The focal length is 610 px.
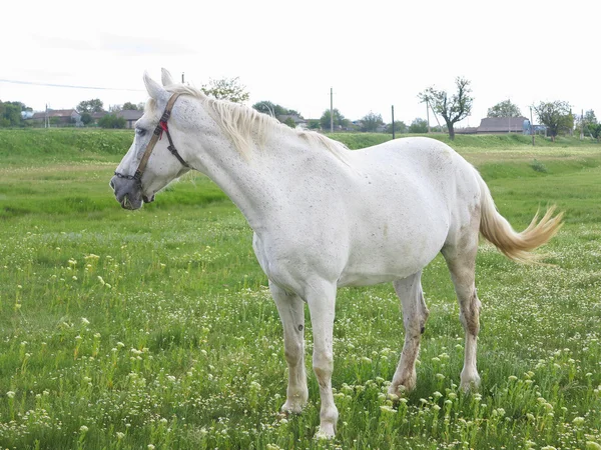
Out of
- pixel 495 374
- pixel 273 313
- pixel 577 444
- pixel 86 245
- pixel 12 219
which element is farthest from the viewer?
pixel 12 219

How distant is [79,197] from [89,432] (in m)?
17.0

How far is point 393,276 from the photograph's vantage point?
18.1 ft

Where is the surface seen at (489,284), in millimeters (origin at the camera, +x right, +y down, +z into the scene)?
(3332, 1052, 10805)

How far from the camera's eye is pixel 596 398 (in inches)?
213

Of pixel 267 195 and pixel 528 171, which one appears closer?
pixel 267 195

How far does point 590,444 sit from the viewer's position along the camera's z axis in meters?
3.97

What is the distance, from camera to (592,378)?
238 inches

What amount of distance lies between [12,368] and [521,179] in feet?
107

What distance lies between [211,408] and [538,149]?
80.7m

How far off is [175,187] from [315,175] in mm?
20407

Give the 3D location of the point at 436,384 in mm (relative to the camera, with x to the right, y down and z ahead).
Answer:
(1328, 1563, 5992)

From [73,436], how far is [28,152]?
43.9 m

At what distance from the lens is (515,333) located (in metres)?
7.73

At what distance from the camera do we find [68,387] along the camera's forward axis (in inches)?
226

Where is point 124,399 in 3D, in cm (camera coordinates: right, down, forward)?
(-156, 155, 543)

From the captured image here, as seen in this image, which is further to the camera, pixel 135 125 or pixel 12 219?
pixel 12 219

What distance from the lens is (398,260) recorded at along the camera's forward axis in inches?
213

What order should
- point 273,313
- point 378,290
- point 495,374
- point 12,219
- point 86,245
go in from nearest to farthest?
point 495,374, point 273,313, point 378,290, point 86,245, point 12,219

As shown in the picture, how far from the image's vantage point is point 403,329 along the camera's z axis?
809 centimetres

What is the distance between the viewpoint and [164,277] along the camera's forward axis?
10.6 metres

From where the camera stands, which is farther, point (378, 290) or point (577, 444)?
point (378, 290)

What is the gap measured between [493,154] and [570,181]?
27800 millimetres
